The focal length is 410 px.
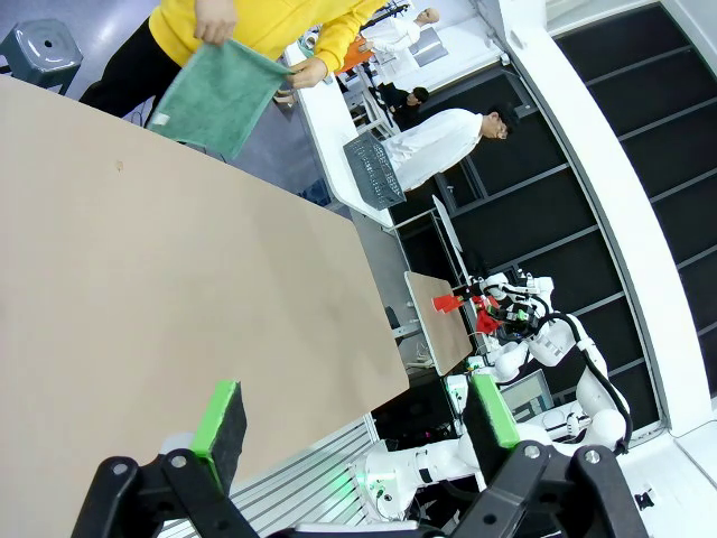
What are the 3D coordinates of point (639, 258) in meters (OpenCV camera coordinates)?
(2.699, -0.165, 3.265)

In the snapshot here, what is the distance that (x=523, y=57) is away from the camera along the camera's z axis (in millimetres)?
3682

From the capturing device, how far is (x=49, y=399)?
324 mm

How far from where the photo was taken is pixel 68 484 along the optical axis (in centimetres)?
29.9

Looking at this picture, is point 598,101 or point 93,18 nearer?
point 93,18

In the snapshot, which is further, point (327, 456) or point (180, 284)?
point (327, 456)

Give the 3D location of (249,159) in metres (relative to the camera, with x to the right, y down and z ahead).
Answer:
(-0.729, -0.775, 2.589)

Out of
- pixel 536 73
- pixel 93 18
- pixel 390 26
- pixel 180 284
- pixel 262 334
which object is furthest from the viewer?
pixel 536 73

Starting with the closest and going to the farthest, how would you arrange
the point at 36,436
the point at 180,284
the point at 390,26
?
the point at 36,436, the point at 180,284, the point at 390,26

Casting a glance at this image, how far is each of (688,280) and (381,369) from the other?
3.729 meters

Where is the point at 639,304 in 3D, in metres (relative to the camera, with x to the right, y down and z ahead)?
(2.710, 0.278, 3.273)

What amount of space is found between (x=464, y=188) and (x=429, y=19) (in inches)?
72.08

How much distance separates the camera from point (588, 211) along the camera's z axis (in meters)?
3.631

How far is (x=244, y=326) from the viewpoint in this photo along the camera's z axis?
0.679 metres

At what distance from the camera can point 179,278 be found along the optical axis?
582 mm

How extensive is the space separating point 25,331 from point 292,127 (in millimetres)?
3496

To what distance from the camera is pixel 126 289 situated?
479 mm

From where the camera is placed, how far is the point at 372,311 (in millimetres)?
1240

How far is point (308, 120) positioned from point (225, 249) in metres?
0.932

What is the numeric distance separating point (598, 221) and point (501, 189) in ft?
3.540

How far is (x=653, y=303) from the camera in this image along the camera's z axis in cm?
319.3

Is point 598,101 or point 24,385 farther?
point 598,101

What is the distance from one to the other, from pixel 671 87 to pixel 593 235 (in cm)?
193.0
